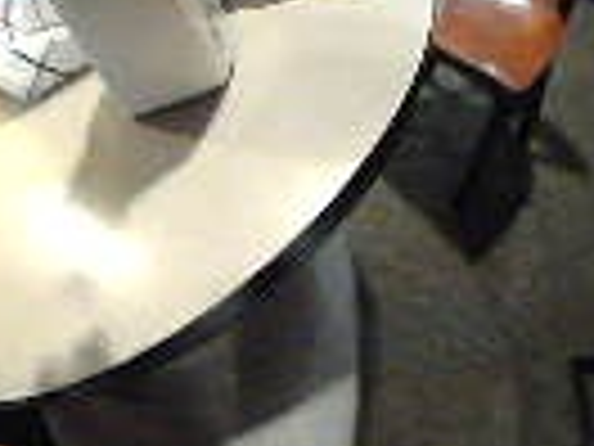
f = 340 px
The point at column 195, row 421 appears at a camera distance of 20.9cm.
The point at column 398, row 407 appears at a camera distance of 71.1cm.
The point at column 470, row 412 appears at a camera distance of 68.3cm.
